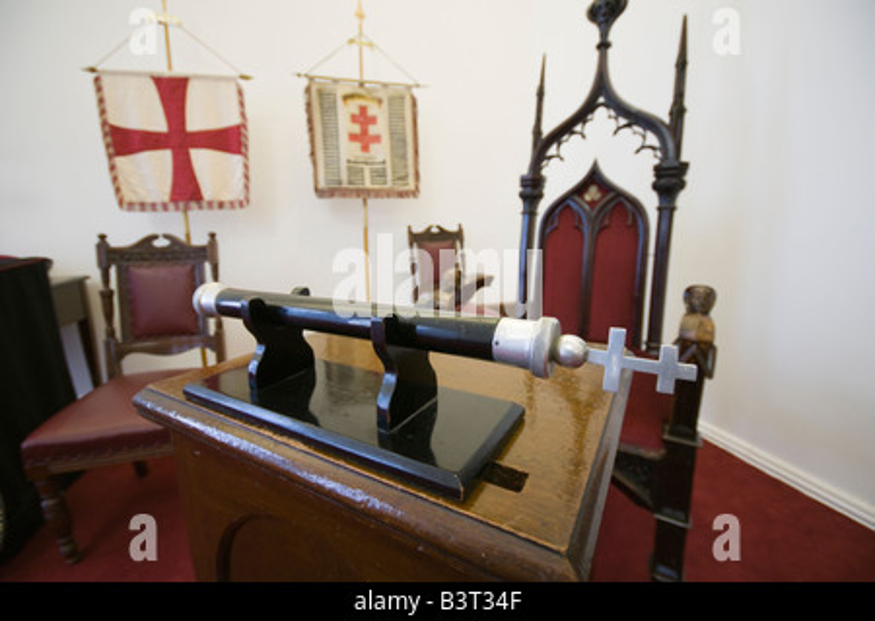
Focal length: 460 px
<question>For the red velvet backrest near (595, 259) and the black mace shaft near (401, 326), whose distance to the camera is larger?
A) the red velvet backrest
B) the black mace shaft</question>
<answer>A</answer>
<question>How far do you reckon the red cross banner near (174, 141) is from the black mace shaft near (401, 326)?
A) 1.8 m
B) 0.9 m</question>
<answer>A</answer>
<question>What's the 3D distance the red velvet backrest near (595, 259) to the spot at (275, 71)?
A) 0.9 m
B) 1.8 m</question>
<answer>B</answer>
<question>What distance is there between the spot at (41, 39) and the spot at (111, 291)?
A) 0.3 m
B) 0.6 m
C) 1.1 m
D) 0.2 m</question>
<answer>C</answer>
<question>Estimate the distance from the camera to the spot at (41, 39).
A) 3.3 m
B) 1.8 m
C) 5.8 m
D) 10.4 m</question>
<answer>B</answer>
